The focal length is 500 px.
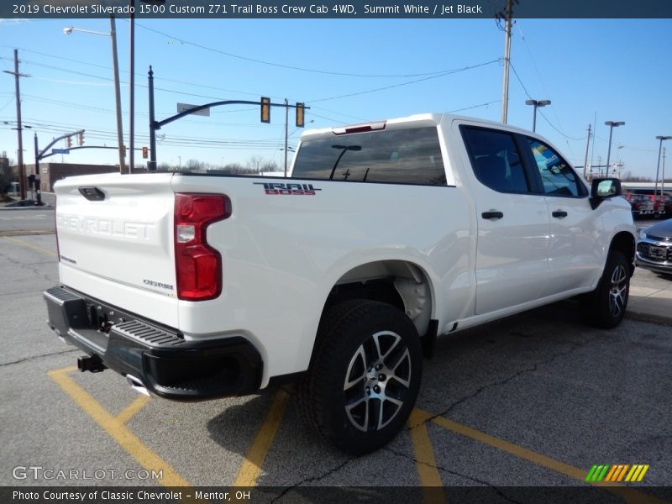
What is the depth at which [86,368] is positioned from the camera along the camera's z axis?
2818mm

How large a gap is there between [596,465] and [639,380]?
5.01 ft

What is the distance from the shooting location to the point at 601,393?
371cm

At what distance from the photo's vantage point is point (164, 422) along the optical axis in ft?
10.7

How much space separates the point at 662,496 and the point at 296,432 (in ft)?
6.53

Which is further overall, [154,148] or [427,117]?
[154,148]

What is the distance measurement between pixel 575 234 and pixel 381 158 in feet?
6.70

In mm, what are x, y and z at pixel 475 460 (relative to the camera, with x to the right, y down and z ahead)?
(786, 1180, 2812)

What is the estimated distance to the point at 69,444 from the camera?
2.93m

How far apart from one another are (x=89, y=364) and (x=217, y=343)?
1088mm

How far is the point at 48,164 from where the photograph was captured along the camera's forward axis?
3036 inches

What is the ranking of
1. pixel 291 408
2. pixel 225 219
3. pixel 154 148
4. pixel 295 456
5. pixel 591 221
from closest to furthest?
pixel 225 219, pixel 295 456, pixel 291 408, pixel 591 221, pixel 154 148

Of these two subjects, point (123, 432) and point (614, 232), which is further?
point (614, 232)

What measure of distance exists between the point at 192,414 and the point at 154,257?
147cm

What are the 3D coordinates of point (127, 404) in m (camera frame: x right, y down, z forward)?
(-1.47, 1.07, 3.49)

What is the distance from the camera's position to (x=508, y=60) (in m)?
23.6

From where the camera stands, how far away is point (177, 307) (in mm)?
2230

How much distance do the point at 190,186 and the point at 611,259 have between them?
187 inches

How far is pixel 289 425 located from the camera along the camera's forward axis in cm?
320

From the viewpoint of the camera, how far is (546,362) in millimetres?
4402

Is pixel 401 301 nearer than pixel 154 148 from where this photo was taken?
Yes

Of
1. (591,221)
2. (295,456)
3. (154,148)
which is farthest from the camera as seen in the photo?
(154,148)

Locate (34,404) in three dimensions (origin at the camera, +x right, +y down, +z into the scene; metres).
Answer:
(-2.10, 1.06, 3.47)
